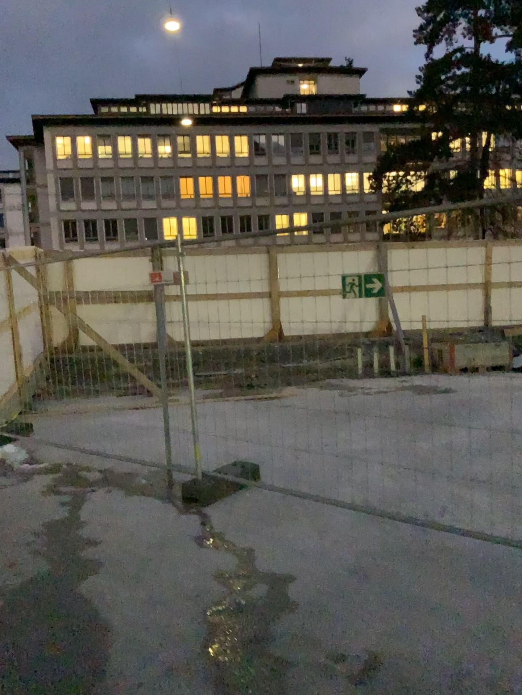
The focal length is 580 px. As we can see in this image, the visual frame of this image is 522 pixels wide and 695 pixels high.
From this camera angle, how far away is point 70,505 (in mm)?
4246

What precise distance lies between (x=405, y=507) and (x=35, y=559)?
7.65 ft

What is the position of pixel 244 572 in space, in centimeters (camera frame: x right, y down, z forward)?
(-8, 128, 315)

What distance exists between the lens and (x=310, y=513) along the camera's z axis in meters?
3.92

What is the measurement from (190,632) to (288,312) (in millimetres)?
2019

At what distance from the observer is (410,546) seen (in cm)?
340

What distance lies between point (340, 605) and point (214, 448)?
194 centimetres

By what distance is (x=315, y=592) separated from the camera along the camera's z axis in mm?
2914

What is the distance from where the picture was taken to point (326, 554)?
3326 mm

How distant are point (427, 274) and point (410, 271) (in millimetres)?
101

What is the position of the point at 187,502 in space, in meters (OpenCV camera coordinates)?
(-0.53, 1.18, 4.19)

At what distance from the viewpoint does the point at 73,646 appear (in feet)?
8.36

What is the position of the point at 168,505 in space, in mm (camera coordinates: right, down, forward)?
(-662, 1200, 4180)

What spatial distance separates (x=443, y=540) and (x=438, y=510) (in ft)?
0.91

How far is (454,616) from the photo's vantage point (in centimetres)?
266

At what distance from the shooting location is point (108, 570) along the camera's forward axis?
10.6ft

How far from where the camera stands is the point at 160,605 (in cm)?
285
